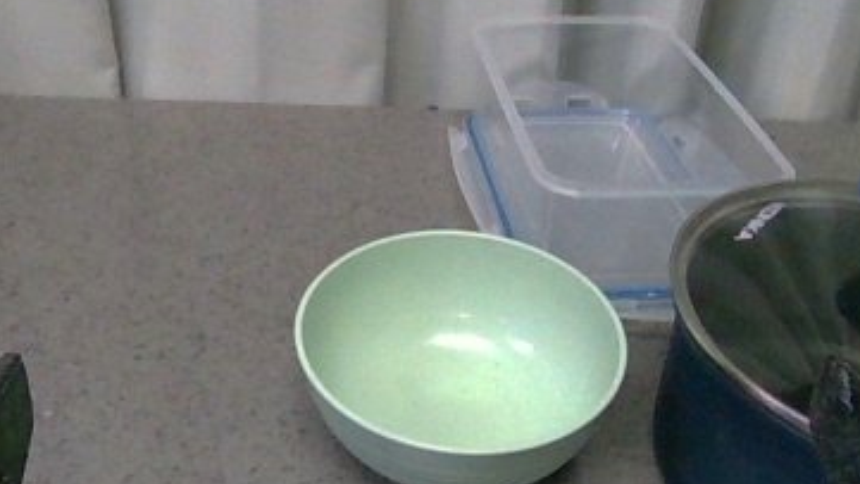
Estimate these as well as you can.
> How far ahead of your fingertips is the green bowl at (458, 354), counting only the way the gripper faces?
The green bowl: 0.269 metres.
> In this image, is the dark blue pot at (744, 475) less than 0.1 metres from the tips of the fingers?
no
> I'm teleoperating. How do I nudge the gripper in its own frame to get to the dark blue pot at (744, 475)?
Move the gripper 0.143 metres right, 0.199 metres down and 0.164 metres forward.
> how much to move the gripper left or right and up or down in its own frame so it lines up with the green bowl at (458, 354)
In the end effector's frame, pointing the fingers straight at the green bowl at (458, 354) calls for a shift of 0.054 metres right and 0.234 metres down.
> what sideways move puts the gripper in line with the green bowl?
It comes to 0.054 metres right.
